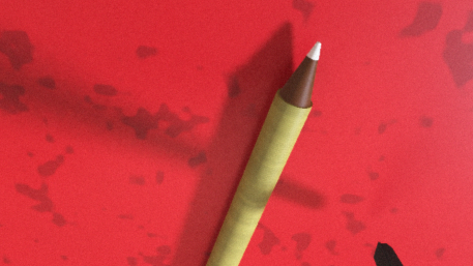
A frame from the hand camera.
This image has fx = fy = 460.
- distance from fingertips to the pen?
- 2.2 cm
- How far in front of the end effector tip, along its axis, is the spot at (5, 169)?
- 1.4 cm
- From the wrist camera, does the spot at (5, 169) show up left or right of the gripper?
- left
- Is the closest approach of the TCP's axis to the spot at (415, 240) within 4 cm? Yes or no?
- no
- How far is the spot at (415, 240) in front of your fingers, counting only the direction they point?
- 1.0 cm
